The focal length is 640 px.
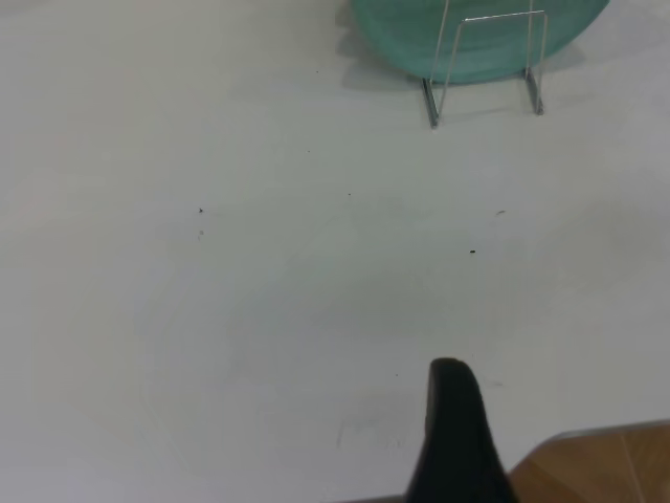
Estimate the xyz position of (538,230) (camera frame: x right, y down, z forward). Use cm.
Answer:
(14.4, -2.1, 47.4)

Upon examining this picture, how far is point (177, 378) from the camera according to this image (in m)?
0.45

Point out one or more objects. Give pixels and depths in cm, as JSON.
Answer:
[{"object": "plate rack", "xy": [429, 103], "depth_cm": 52.8}]

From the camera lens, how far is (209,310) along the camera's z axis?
470 mm

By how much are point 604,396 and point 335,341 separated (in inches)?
7.07

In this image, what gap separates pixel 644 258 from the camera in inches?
17.97

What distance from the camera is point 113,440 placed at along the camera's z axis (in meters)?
0.43

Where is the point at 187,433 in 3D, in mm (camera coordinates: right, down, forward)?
(-103, 117, 432)

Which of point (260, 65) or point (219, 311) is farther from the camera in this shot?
point (260, 65)

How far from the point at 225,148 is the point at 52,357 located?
0.21 m

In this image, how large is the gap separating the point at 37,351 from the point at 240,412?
0.16m

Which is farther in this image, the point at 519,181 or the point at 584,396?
the point at 519,181

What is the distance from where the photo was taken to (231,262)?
48.5 cm

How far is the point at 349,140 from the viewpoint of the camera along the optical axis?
1.718 ft

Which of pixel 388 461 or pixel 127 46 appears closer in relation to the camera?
pixel 388 461

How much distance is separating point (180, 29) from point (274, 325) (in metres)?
0.31

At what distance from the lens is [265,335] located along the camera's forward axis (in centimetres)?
45.7

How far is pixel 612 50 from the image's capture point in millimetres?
537
